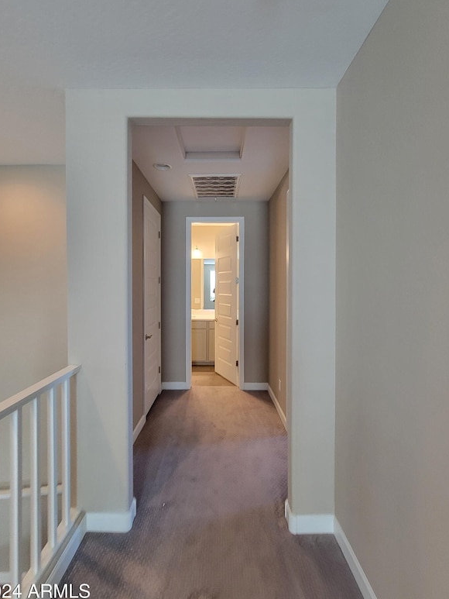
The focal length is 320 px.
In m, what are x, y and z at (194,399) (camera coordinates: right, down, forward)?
(-0.35, 1.18, 3.86)

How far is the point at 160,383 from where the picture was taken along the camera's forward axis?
4138mm

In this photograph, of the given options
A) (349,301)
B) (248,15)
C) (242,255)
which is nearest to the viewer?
(248,15)

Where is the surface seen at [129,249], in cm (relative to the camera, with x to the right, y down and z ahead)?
(-53, -28, 181)

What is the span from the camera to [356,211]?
1486 mm

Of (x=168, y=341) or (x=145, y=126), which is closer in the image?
(x=145, y=126)

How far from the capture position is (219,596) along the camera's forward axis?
143cm

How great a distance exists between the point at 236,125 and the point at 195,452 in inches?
94.5

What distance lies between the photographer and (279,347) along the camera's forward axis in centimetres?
344

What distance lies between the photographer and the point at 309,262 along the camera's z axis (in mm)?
1758

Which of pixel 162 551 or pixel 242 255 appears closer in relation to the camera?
pixel 162 551

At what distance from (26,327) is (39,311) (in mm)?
180

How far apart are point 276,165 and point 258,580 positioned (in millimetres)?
2777

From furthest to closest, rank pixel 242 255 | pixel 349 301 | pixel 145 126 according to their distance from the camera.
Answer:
pixel 242 255, pixel 145 126, pixel 349 301

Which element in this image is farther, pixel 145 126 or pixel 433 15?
pixel 145 126

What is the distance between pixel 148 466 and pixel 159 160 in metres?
2.42

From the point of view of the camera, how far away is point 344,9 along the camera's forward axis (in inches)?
47.8

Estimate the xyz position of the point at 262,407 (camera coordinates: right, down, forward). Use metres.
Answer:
(0.41, 1.19, 3.59)

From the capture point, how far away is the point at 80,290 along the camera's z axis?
5.82 feet

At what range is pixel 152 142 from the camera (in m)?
2.34

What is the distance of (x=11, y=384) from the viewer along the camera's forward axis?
298cm

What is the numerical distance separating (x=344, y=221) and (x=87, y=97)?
1.53 metres

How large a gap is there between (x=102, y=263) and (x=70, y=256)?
0.18 metres
